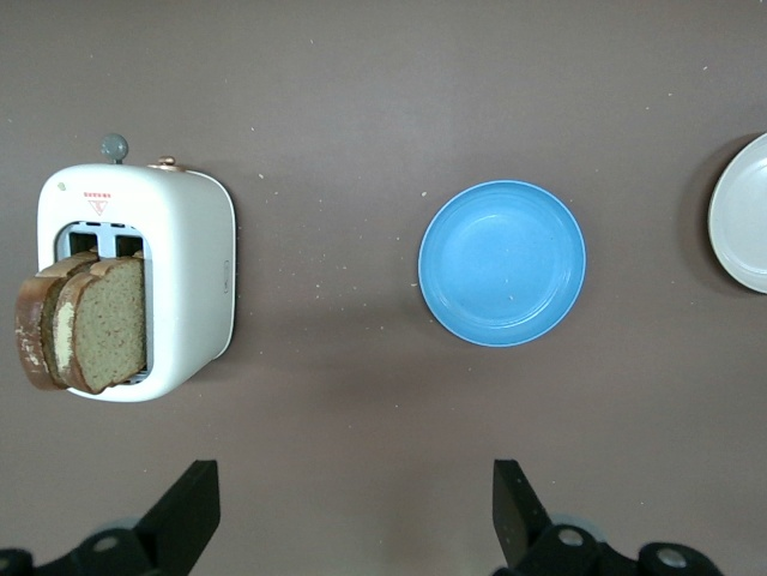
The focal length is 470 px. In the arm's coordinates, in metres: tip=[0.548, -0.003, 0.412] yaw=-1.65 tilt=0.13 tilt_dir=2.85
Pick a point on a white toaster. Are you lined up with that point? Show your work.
White toaster: at (185, 269)
Going straight down, the gripper lands at: (388, 271)
Gap right in the image ≈ -0.187 m
Gap up in the image ≈ 0.028 m
Image right, in the arm's axes = (cos(yaw), sin(yaw)) = (cos(-1.65), sin(-1.65)) = (-0.079, -0.997)
Image up, in the arm's axes = (-sin(yaw), cos(yaw)) = (0.997, -0.079)
Move = gap right × image right + gap up × image up = -0.187 × (-0.079, -0.997) + 0.028 × (0.997, -0.079) = (0.043, 0.184) m
New position = tip + move = (0.548, -0.003) + (0.043, 0.184) = (0.591, 0.181) m
Distance to move = √(0.043² + 0.184²) = 0.189 m
Lined up (within 0.02 m)? 0.189 ≥ 0.02, so no
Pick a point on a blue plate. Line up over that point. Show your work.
Blue plate: at (502, 264)
Going straight down, the gripper lands at: (388, 271)
Gap right in the image ≈ 0.140 m
Gap up in the image ≈ 0.007 m
Image right, in the arm's axes = (cos(yaw), sin(yaw)) = (cos(-1.65), sin(-1.65)) = (-0.079, -0.997)
Image up, in the arm's axes = (-sin(yaw), cos(yaw)) = (0.997, -0.079)
Move = gap right × image right + gap up × image up = 0.140 × (-0.079, -0.997) + 0.007 × (0.997, -0.079) = (-0.004, -0.140) m
New position = tip + move = (0.548, -0.003) + (-0.004, -0.140) = (0.544, -0.143) m
Distance to move = √((-0.004)² + (-0.140)²) = 0.140 m
Lined up already (within 0.02 m)? 0.140 ≥ 0.02, so no
